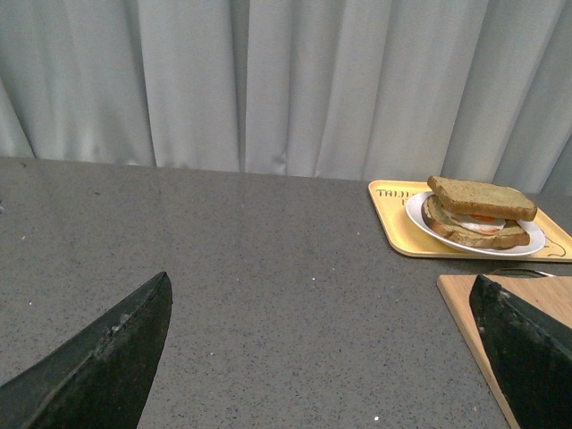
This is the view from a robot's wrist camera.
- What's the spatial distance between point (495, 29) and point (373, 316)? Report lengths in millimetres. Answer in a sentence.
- I get 524 mm.
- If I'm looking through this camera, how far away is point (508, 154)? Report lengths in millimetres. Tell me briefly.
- Approximately 716 mm.
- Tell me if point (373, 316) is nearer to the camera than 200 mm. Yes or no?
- No.
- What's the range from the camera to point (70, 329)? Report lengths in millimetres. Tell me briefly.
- 387 mm.
